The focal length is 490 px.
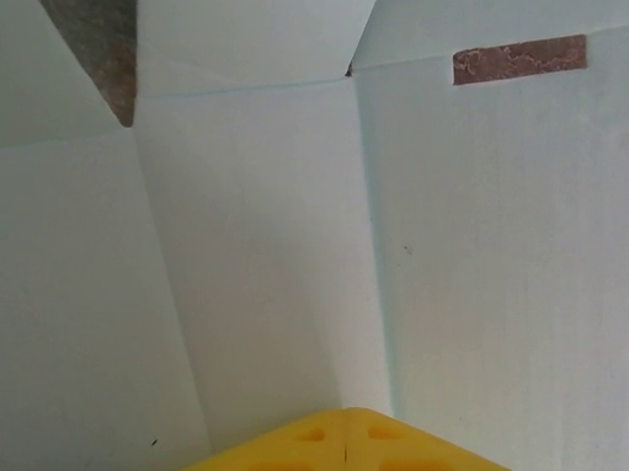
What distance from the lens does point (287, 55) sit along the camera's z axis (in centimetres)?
8.3

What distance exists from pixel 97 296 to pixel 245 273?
23 millimetres

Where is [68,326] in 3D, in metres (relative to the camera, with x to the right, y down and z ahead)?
(-0.035, 0.013, 0.070)

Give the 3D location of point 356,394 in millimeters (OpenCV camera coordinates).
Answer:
(8, 31, 93)

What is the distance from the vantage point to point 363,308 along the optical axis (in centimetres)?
9.2

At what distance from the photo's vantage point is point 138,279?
75 mm

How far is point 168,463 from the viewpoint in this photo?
0.079m

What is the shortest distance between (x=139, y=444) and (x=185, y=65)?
0.060 metres

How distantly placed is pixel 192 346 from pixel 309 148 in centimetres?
3.9

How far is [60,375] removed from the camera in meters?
0.070

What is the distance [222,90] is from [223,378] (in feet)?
0.157

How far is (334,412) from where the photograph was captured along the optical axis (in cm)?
8.7

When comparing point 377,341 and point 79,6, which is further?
point 377,341

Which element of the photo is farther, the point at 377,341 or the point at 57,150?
the point at 377,341

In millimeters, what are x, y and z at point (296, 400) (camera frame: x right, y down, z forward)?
(-3, 30, 88)

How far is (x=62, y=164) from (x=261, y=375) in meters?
0.046

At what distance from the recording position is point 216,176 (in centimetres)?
8.0

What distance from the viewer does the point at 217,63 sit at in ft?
0.260

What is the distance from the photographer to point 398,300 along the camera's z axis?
9.3 centimetres

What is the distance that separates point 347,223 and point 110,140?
0.041 m

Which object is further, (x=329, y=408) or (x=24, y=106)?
(x=329, y=408)
